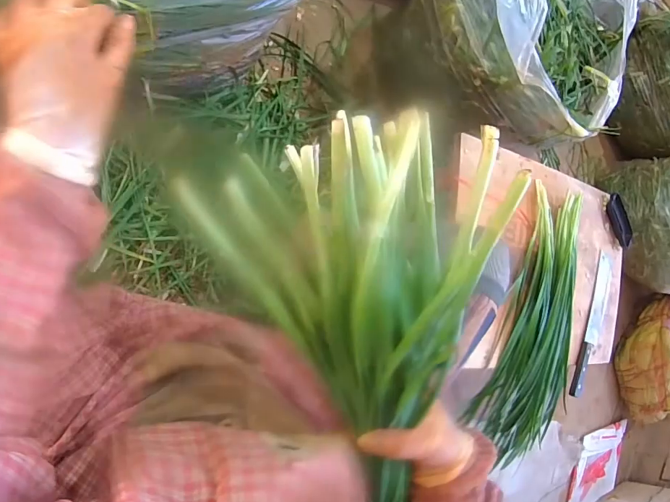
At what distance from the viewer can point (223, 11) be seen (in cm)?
55.1

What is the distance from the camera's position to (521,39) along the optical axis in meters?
0.549

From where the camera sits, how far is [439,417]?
13.44 inches

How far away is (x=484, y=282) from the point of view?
0.633 meters

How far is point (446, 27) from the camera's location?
705 mm

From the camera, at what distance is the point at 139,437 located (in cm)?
27.2

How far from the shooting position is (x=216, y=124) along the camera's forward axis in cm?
72.9

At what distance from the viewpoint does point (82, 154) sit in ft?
0.681
